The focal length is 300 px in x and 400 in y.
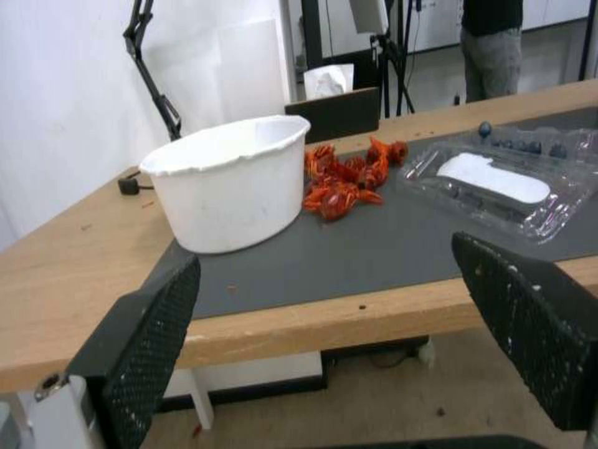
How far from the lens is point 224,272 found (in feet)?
1.090

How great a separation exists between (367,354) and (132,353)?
130.6 cm

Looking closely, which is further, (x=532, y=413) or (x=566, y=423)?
(x=532, y=413)

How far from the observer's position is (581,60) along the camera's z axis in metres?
2.749

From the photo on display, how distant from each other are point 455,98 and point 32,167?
2.975 metres

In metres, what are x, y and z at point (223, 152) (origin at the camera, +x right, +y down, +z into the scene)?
(-0.129, -0.096, 0.514)

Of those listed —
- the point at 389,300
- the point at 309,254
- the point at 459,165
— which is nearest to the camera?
the point at 389,300

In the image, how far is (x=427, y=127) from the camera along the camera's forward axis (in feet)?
2.274

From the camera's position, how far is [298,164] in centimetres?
38.5

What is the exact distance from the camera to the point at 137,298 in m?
0.089

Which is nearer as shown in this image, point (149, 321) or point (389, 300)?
point (149, 321)

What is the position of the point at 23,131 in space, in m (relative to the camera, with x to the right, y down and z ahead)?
(-0.778, -0.203, 0.842)

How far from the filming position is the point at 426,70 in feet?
8.752

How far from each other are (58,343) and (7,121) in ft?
2.823

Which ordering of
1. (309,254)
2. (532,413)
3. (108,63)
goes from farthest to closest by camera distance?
1. (532,413)
2. (108,63)
3. (309,254)

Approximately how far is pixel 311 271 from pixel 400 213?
0.467 feet

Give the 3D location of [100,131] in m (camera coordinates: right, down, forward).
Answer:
(-0.562, -0.204, 0.847)

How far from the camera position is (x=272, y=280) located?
12.04 inches

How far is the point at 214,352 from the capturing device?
0.837ft

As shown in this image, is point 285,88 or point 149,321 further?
point 285,88

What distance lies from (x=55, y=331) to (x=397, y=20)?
210.7 cm

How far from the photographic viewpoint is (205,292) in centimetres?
30.7
